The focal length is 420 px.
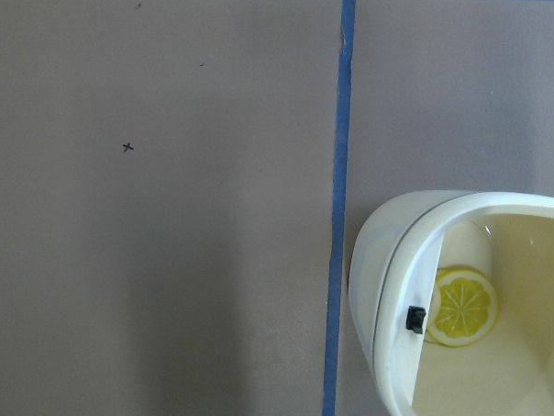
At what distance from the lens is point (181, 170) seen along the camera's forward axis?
0.332 meters

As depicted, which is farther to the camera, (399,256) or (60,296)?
(60,296)

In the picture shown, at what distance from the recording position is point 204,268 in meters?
0.338

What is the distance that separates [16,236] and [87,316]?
85 mm

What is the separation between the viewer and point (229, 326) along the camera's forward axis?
0.341 m

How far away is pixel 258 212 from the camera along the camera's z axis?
13.13 inches

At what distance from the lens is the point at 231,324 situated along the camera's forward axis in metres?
0.341

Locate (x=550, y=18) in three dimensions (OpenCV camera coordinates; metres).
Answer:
(0.205, -0.142, 0.317)

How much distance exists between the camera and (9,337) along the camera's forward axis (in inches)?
13.59

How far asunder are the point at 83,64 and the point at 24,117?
0.062 m

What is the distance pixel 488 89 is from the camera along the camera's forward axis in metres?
0.322

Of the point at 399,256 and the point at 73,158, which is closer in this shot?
the point at 399,256

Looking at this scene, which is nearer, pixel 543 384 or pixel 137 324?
pixel 543 384

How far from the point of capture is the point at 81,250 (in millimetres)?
338

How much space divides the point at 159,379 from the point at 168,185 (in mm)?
158

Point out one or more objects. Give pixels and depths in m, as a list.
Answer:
- yellow citrus slice (463,306): 0.328 m

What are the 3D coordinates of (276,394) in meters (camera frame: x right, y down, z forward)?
(0.000, 0.152, 0.345)

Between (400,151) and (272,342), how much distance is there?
18.2 cm
